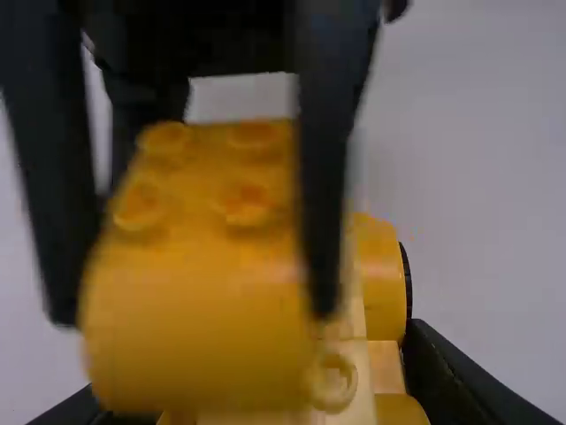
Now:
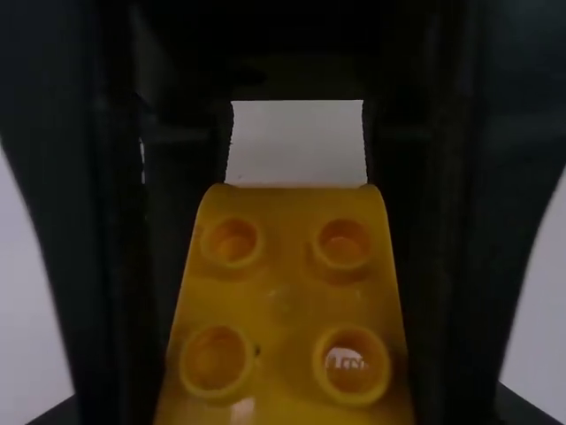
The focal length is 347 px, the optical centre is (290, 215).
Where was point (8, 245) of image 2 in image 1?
out of view
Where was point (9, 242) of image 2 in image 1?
out of view
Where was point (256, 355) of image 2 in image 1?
moved
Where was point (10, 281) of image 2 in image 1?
out of view
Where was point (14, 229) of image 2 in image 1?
out of view
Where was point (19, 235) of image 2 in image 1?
out of view
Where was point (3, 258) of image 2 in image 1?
out of view
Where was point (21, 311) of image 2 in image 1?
out of view
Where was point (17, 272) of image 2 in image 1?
out of view
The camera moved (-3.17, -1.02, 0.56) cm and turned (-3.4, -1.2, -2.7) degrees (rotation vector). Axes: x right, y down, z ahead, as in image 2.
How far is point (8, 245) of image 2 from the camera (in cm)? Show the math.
Match in image 1: out of view, so can't triangulate
Depth ≈ 12.7 cm
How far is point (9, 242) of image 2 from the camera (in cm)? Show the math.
Match in image 1: out of view, so can't triangulate
Depth ≈ 12.8 cm
